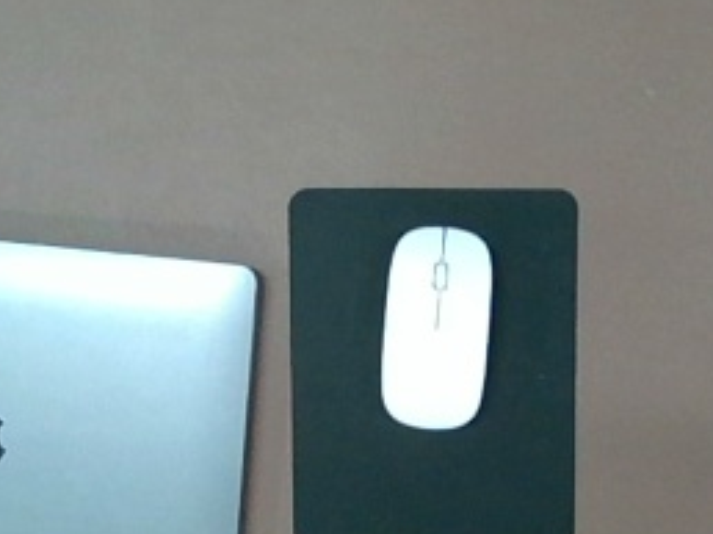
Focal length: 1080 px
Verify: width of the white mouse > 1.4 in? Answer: Yes.
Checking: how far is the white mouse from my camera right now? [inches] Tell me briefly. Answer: I'd say 23.6 in.
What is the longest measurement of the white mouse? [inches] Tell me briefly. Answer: It measures roughly 4.4 in.
